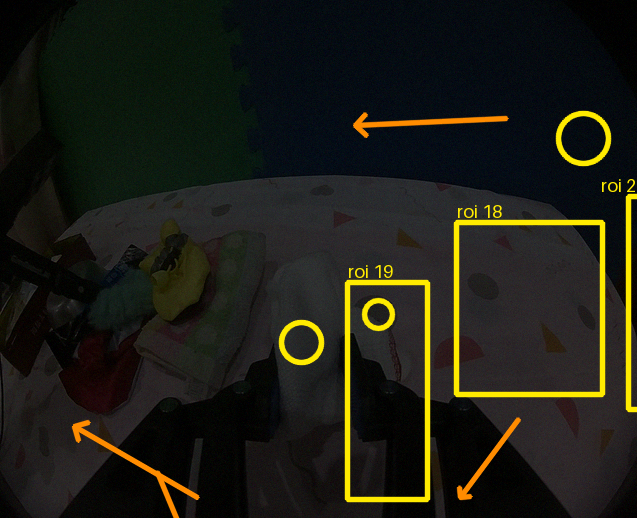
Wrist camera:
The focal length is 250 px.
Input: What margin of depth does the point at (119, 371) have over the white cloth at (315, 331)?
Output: 2.2 centimeters.
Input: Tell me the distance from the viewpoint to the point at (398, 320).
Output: Around 15.7 centimeters.
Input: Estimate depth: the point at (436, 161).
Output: 29.8 centimeters, roughly.
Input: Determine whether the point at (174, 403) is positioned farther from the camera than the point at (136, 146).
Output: Nope
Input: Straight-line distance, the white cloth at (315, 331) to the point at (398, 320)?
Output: About 8.0 centimeters apart.
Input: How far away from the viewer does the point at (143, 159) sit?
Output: That's 38.3 centimeters.
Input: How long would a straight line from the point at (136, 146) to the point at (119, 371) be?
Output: The distance is about 47.7 centimeters.
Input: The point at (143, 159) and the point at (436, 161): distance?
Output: Just about 55.4 centimeters.
